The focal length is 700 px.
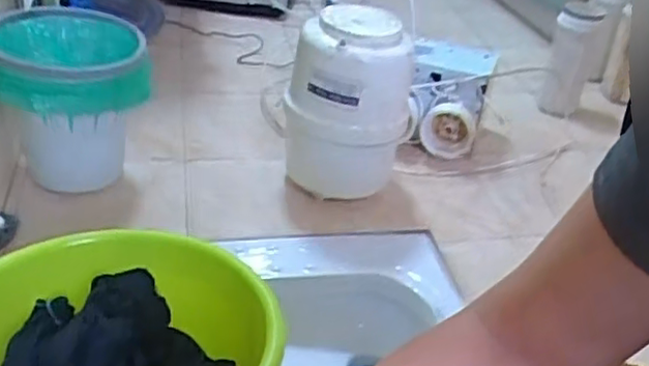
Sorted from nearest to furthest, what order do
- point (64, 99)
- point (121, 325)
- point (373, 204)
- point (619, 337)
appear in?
point (619, 337) → point (121, 325) → point (64, 99) → point (373, 204)

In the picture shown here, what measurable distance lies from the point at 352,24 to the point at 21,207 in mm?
702

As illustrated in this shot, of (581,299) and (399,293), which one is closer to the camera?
(581,299)

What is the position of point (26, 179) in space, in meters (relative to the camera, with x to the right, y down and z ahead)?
(-0.536, -0.005, 1.272)

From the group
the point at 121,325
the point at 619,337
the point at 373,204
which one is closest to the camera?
the point at 619,337

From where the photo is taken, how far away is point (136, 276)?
763mm

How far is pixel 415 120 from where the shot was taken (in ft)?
4.91

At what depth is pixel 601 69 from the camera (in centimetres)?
180.0

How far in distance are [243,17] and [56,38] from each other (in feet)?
2.96

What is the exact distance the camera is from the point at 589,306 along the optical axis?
1.149 ft

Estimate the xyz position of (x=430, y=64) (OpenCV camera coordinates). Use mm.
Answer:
(228, -255, 1523)

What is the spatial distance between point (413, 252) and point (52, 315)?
71.3cm

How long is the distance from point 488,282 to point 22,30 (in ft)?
3.08

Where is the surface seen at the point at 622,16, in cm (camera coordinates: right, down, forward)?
(76.2, -42.5, 179.7)

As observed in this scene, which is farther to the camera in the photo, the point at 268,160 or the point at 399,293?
the point at 268,160

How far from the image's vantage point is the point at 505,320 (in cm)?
37.9

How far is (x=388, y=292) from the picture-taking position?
123.1cm

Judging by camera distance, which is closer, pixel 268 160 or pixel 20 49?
pixel 20 49

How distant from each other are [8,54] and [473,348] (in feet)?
3.31

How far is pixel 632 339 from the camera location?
35.0 cm

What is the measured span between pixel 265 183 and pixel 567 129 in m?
0.73

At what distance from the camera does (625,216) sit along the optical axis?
0.30 meters

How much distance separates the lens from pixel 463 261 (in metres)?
1.29
